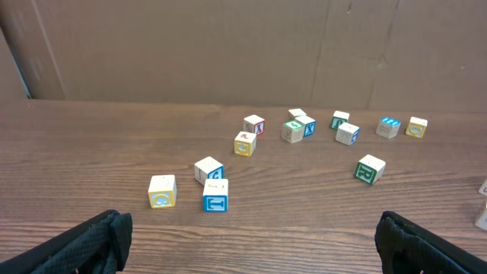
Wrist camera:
**Question:** how far do I still have to push forward to be even with the pale wooden cube near (208, 167)
**Answer:** 22.2 cm

**Question:** Tell me how much farther the gripper must advance to line up with the small wooden cube near (215, 192).
**Answer:** 17.3 cm

**Question:** What is the lateral distance, with direction, from the gripper tips to the small wooden cube near (215, 192)?
**Answer:** Left: 3.6 cm

**Question:** How far must the arm move sideways so the gripper is aligned with the pale wooden cube near (208, 167)?
**Answer:** Left: 5.0 cm

